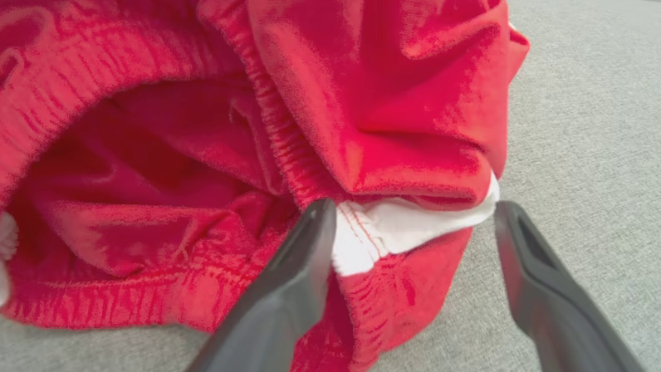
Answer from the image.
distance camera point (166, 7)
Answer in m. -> 0.110 m
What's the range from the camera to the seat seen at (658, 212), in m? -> 0.215 m
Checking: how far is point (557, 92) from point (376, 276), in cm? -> 23.2 cm
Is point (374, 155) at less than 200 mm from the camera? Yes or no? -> yes
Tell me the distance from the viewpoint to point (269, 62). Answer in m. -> 0.102 m
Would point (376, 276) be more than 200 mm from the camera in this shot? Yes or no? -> no
